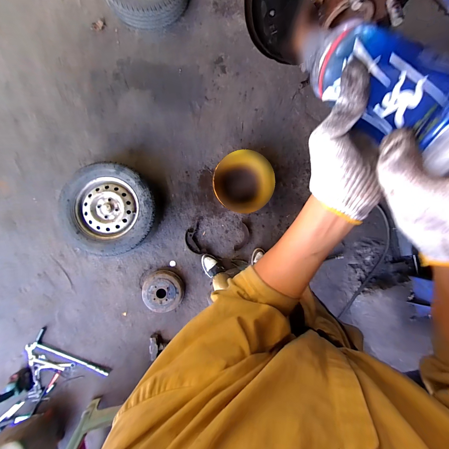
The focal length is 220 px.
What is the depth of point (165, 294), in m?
1.312
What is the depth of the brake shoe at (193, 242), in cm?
140.0
